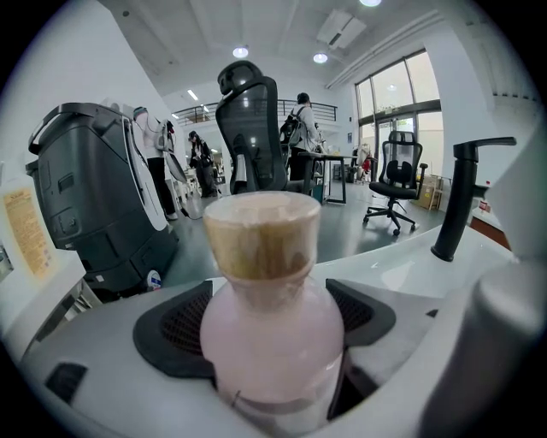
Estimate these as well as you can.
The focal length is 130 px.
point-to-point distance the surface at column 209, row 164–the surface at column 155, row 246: 2.7 m
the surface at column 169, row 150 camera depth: 1.2 m
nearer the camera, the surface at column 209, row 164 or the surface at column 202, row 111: The surface at column 209, row 164
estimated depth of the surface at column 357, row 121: 3.9 m
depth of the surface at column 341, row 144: 4.9 m
